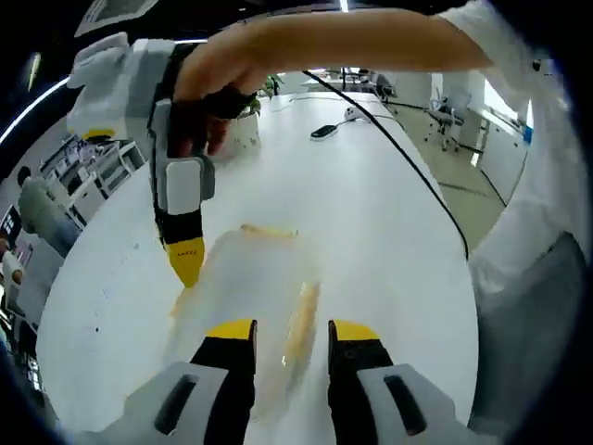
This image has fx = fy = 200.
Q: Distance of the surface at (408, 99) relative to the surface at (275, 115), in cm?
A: roughly 424.8 centimetres
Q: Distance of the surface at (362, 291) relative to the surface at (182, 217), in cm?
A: roughly 19.7 centimetres
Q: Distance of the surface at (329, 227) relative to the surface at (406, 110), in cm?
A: roughly 464.6 centimetres
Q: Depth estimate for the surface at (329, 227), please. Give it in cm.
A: roughly 28.7 centimetres
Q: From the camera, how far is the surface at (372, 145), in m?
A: roughly 0.464 metres
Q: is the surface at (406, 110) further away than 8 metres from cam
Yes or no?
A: no
